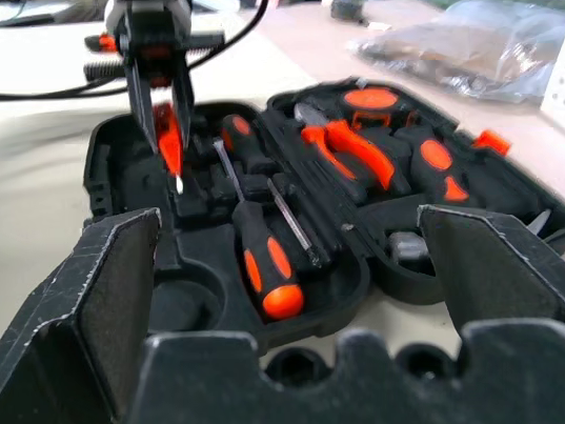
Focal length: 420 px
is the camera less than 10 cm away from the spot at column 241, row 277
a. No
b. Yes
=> a.
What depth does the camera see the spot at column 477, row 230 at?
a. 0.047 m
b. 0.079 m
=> b.
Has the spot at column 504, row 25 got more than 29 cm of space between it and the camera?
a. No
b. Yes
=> b.
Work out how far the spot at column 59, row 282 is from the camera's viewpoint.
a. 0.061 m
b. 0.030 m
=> a.
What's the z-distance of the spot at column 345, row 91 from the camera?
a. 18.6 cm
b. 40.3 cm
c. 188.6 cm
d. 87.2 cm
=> b.
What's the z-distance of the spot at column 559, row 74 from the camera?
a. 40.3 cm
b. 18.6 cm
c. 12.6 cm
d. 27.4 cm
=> a.
